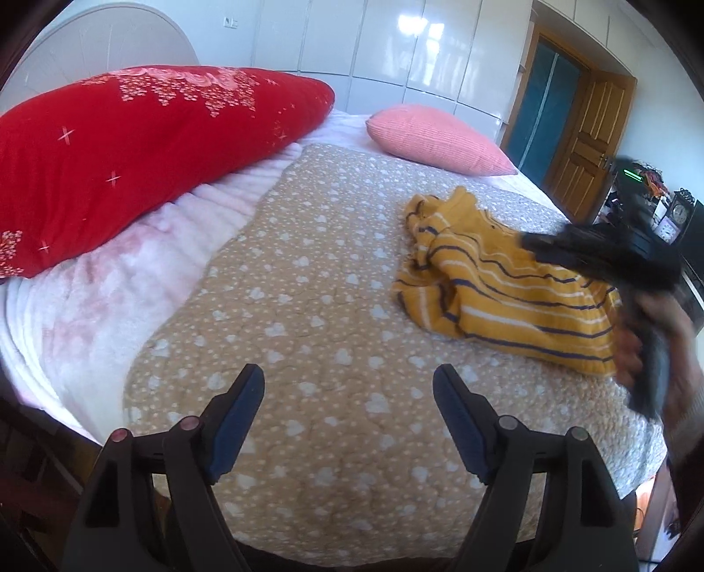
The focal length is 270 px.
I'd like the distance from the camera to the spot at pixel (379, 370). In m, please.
0.206m
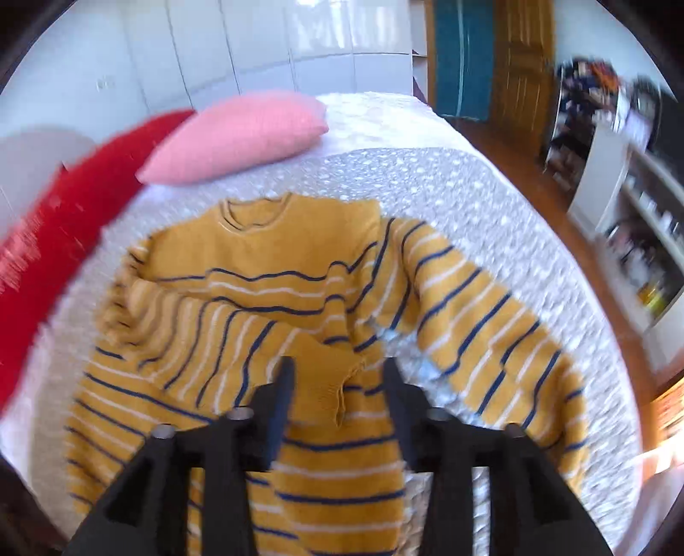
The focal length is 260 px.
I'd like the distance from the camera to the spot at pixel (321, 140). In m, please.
0.563m
